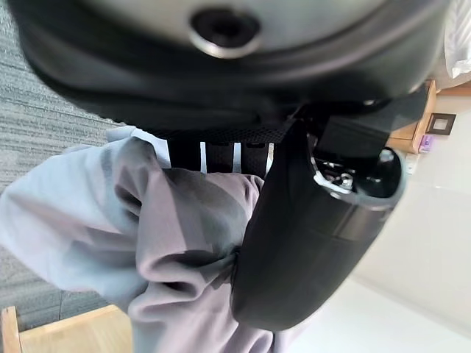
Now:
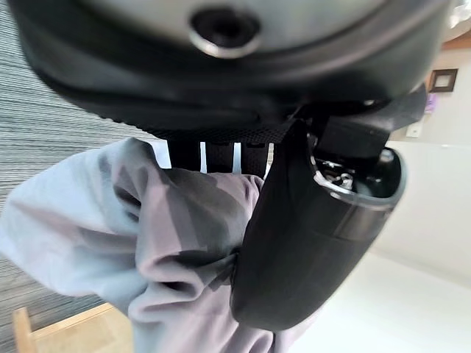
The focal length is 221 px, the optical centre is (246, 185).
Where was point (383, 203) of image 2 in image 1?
on the gripper
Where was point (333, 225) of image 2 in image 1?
on the gripper
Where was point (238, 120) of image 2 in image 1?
on the gripper
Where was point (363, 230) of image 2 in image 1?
on the gripper
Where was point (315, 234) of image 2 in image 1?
on the gripper
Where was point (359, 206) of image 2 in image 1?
on the gripper
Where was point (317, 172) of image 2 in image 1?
on the gripper
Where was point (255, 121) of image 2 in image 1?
on the gripper
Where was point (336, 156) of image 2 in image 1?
on the gripper
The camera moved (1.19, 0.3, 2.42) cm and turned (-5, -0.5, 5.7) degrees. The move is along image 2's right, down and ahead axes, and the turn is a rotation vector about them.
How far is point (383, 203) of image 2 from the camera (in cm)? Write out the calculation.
In image 1: it moves with the camera, so can't triangulate
Depth ~ 6.3 cm
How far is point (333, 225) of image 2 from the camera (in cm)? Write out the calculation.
In image 1: it moves with the camera, so can't triangulate
Depth ~ 6.6 cm
